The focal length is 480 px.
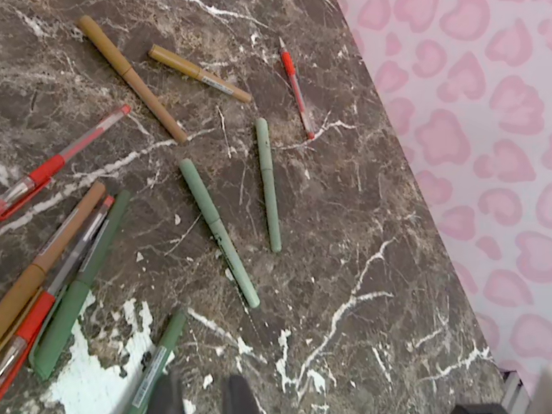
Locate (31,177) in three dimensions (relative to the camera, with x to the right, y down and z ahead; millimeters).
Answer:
(-169, -18, 311)

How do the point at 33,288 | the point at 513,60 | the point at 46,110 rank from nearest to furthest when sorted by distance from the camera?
the point at 33,288, the point at 46,110, the point at 513,60

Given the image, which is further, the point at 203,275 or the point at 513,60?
the point at 513,60

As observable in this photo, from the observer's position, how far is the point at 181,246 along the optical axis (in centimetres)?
41.0

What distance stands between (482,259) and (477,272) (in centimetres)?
2.3

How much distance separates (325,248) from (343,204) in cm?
8.1

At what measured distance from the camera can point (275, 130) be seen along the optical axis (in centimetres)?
56.4

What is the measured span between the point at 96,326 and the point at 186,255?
10.0cm

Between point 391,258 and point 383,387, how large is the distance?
16.1 cm

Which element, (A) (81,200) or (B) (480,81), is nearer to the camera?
(A) (81,200)

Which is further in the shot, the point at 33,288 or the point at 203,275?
the point at 203,275

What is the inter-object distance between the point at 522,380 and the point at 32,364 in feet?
2.627

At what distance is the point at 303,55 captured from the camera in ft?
2.207

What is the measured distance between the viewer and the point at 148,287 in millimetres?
374

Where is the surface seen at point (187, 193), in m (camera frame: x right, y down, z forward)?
(-0.083, -0.013, 0.431)

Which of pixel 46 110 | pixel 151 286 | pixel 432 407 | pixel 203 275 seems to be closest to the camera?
pixel 46 110

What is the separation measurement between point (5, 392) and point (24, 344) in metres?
0.025

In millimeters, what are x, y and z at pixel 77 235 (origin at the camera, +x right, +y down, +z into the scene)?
(-143, 19, 332)

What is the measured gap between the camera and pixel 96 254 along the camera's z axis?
33.4cm

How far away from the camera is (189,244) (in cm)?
41.7

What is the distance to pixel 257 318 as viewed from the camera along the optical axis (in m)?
0.454

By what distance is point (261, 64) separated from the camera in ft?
1.918

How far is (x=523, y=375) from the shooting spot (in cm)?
87.2
